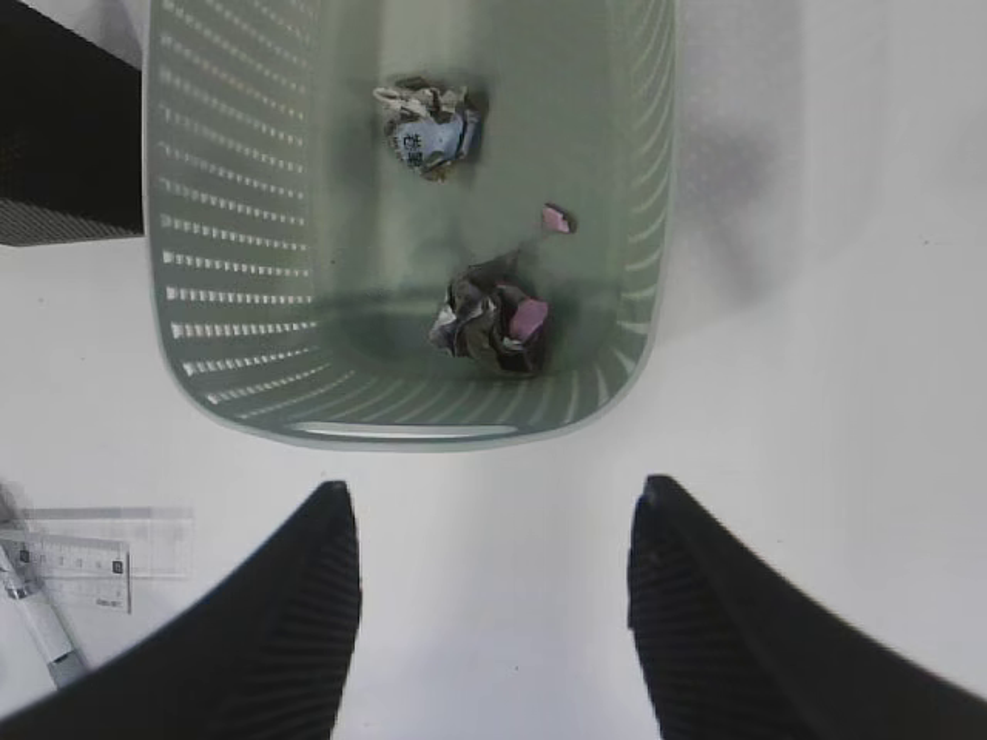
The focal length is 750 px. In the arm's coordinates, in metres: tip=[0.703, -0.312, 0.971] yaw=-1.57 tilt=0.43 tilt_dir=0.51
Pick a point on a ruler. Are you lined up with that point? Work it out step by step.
Ruler: at (93, 543)
Going straight down, the gripper lands at: (557, 412)
Gap right in the image ≈ -0.201 m
Gap up in the image ≈ -0.067 m
Image right, in the arm's axes = (cos(yaw), sin(yaw)) = (cos(-1.57), sin(-1.57)) = (0.001, -1.000)
Image up, in the arm's axes = (-sin(yaw), cos(yaw)) = (1.000, 0.001)
Move = gap right × image right + gap up × image up = -0.201 × (0.001, -1.000) + (-0.067) × (1.000, 0.001) = (-0.067, 0.201) m
Goal = tip + move = (0.703, -0.312) + (-0.067, 0.201) = (0.636, -0.111) m
Distance to move = √((-0.067)² + 0.201²) = 0.212 m
Lined up (within 0.02 m)? 0.212 ≥ 0.02, so no
